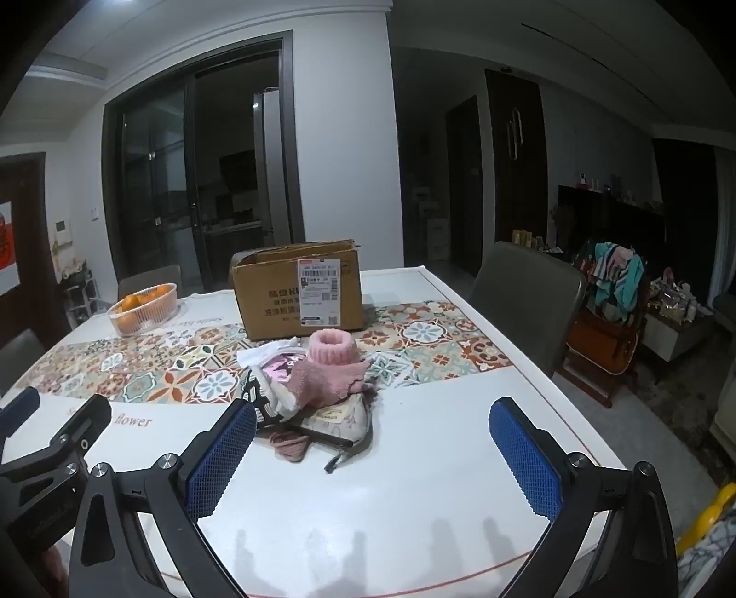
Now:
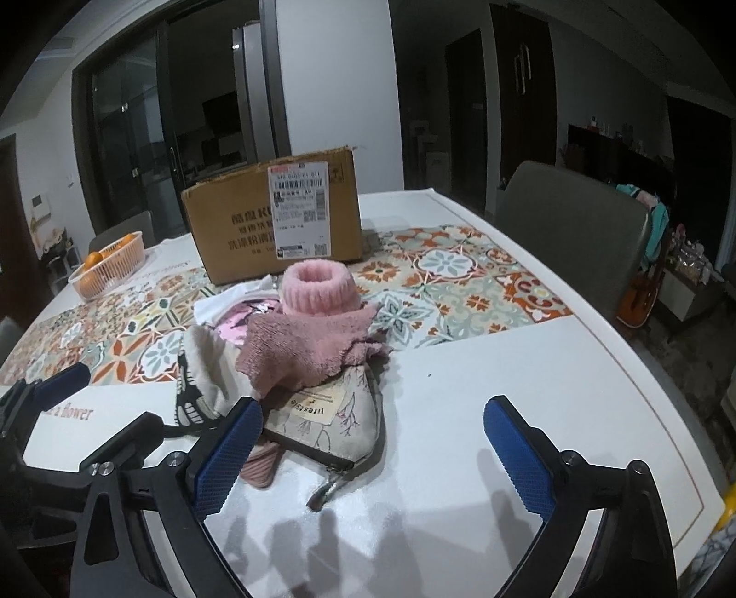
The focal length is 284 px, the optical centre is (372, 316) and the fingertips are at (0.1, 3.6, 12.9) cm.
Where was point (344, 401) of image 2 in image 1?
[348, 412]
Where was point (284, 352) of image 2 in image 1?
[315, 383]
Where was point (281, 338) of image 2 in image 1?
[314, 375]
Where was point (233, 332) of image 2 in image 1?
[275, 373]
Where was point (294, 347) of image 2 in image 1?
[321, 380]
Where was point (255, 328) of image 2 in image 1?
[299, 368]
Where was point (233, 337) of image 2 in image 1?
[276, 376]
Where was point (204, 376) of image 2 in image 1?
[270, 391]
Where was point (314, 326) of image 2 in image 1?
[331, 371]
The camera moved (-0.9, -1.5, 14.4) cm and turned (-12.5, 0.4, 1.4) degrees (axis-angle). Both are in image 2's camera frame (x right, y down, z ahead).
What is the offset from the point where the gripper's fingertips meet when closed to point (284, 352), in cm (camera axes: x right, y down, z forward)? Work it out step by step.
Match in image 1: (315, 383)
Lens distortion: small
With the camera's turn undone = (315, 383) rotated by (12.5, -0.4, -1.4) degrees = (315, 321)
Disparity in x = 315 - 284 = 31 px
Pixels from centre = 315 - 372 = -57 px
Depth = (focal length * move right - pixels from centre * move ahead) / disparity = (284 * (-0.9) - (-57) * 14.4) / 31 = (-255.6 - (-820.8)) / 31 = 565.2 / 31 = 18.2 cm
Right of the camera ~ -5.9 cm
Down from the camera ~ 2.4 cm
Offset = (right, down, depth) - fingertips = (-5.9, 2.4, 18.2) - (0.1, 3.6, 12.9) = (-6.0, -1.2, 5.3) cm
Between the fingers? no
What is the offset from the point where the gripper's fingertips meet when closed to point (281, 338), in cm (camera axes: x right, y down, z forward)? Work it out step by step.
Match in image 1: (314, 375)
Lens distortion: small
With the camera's turn undone = (314, 375) rotated by (12.5, -0.4, -1.4) degrees = (314, 314)
Disparity in x = 314 - 281 = 33 px
Pixels from centre = 314 - 372 = -58 px
Depth = (focal length * move right - pixels from centre * move ahead) / disparity = (284 * (-0.9) - (-58) * 14.4) / 33 = (-255.6 - (-835.2)) / 33 = 579.6 / 33 = 17.6 cm
Right of the camera ~ -5.8 cm
Down from the camera ~ 1.4 cm
Offset = (right, down, depth) - fingertips = (-5.8, 1.4, 17.6) - (0.1, 3.6, 12.9) = (-5.9, -2.2, 4.7) cm
Between the fingers? no
